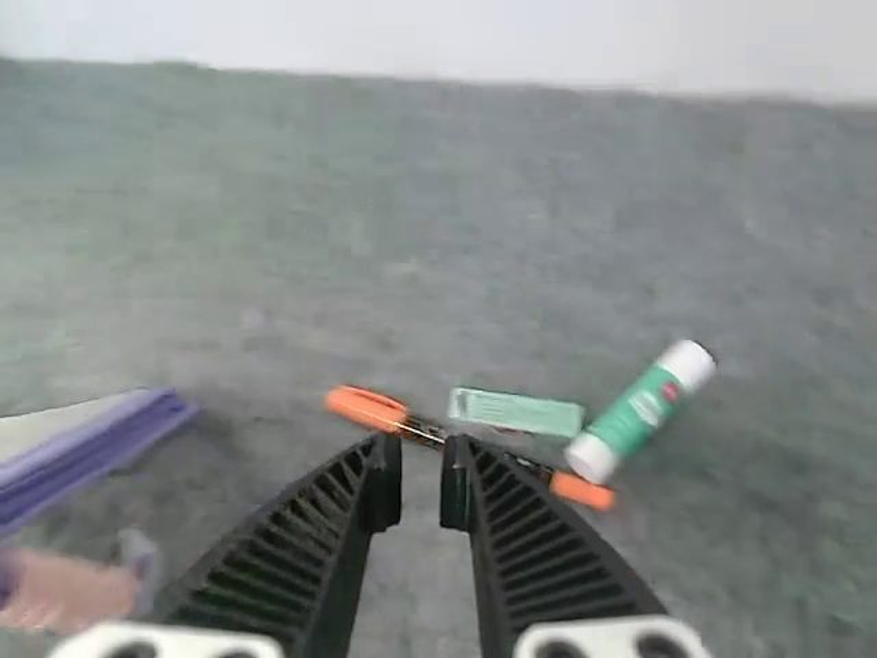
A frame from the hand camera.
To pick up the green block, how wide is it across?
about 0.017 m
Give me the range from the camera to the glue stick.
about 0.283 m
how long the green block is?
about 0.067 m
